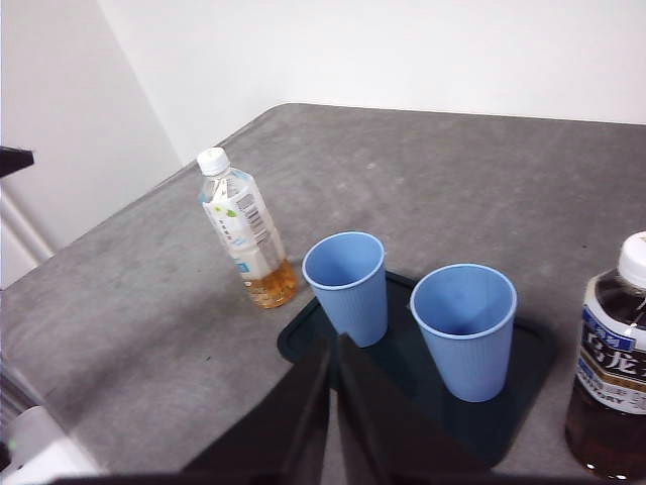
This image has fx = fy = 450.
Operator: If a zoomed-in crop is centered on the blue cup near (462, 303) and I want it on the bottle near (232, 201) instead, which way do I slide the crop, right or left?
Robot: left
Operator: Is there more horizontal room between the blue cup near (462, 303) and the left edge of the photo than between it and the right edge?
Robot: yes
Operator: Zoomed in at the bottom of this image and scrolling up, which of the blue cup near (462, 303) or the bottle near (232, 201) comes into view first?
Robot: the blue cup
